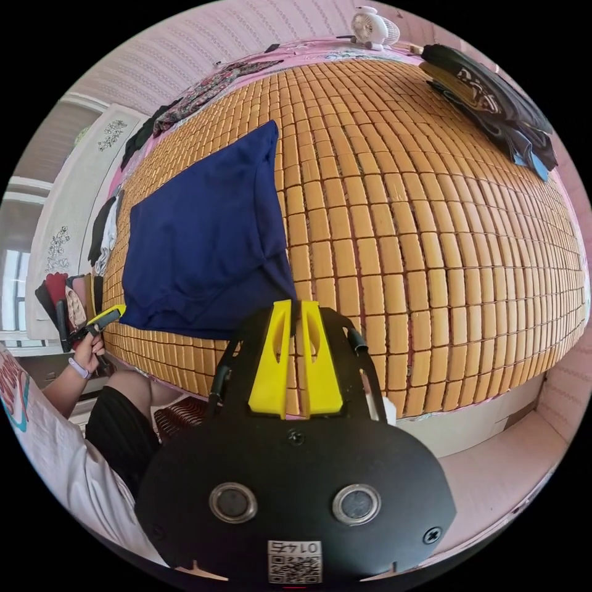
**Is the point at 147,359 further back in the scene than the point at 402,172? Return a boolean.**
True

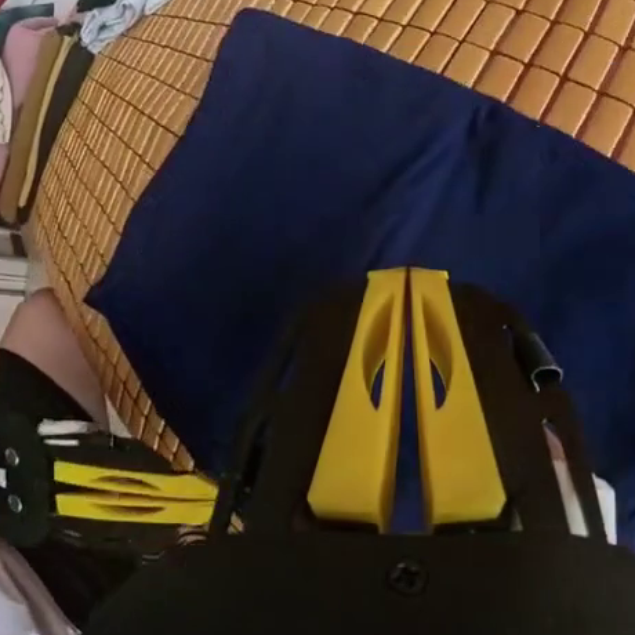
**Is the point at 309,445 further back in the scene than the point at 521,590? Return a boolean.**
True

